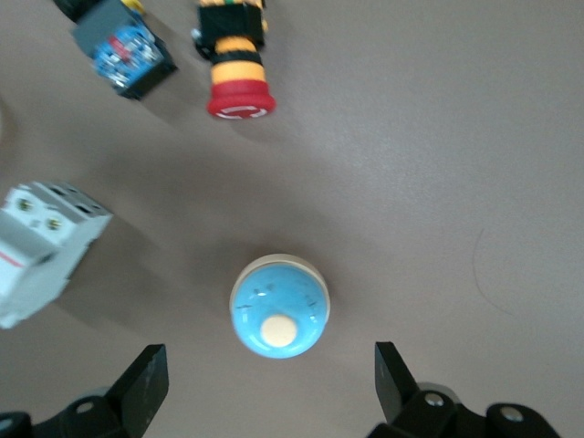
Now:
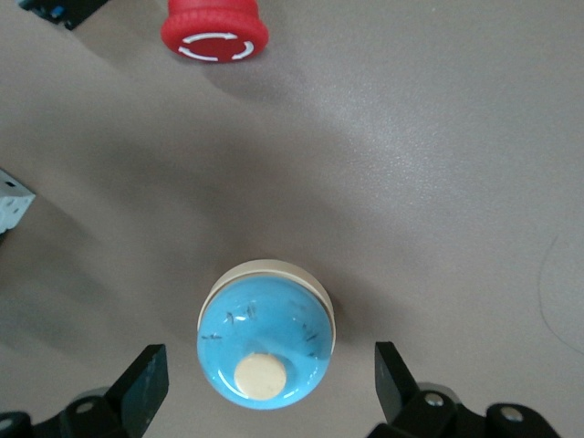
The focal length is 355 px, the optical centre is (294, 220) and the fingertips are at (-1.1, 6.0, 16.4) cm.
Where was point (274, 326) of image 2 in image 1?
[286, 296]
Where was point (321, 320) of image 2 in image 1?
[318, 292]
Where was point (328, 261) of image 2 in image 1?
[322, 253]
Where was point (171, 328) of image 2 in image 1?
[210, 305]
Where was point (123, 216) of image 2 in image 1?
[176, 227]
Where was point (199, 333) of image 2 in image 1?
[233, 305]
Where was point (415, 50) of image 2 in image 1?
[376, 105]
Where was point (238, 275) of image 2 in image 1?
[259, 264]
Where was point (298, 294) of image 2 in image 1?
[302, 275]
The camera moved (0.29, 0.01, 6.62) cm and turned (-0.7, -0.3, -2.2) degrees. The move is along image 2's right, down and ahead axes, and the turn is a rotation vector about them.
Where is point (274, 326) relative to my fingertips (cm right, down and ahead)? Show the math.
Match in image 1: (286, 296)
Lens distortion: small
Corrected for the turn = (286, 296) rotated by (0.7, 0.3, 2.2) degrees = (285, 291)
Shift in y = 291 - 326 = -35 px
Pixels from centre = 291 - 220 = 71 px
Depth = (focal length * move down - pixels from centre * move ahead) / shift = (355 * 0.01 - 71 * 6.62) / (-35) = (3.55 - 470.02) / (-35) = -466.47 / (-35) = 13.3 cm
Right of the camera = (x - centre x) * depth / focal length = (274 - 294) * 13.3 / 355 = -0.7 cm
Down from the camera = (y - centre y) * depth / focal length = (326 - 220) * 13.3 / 355 = 4.0 cm
From the fingertips = (right, down, depth) - fingertips = (-0.7, 4.0, 13.3) - (-1.1, 6.0, 16.4) = (0.4, -2.0, -3.1) cm
Between the fingers? no
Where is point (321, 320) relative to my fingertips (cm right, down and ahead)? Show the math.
Match in image 1: (318, 292)
Lens distortion: small
Corrected for the turn = (318, 292) rotated by (0.7, 0.3, 2.2) degrees = (317, 288)
Shift in y = 288 - 320 = -32 px
Pixels from centre = 288 - 220 = 68 px
Depth = (focal length * move down - pixels from centre * move ahead) / shift = (355 * 0.01 - 68 * 6.62) / (-32) = (3.55 - 450.16) / (-32) = -446.61 / (-32) = 14.0 cm
Right of the camera = (x - centre x) * depth / focal length = (321 - 294) * 14.0 / 355 = 1.1 cm
Down from the camera = (y - centre y) * depth / focal length = (320 - 220) * 14.0 / 355 = 3.9 cm
From the fingertips = (right, down, depth) - fingertips = (1.1, 3.9, 14.0) - (-1.1, 6.0, 16.4) = (2.2, -2.1, -2.4) cm
Between the fingers? no
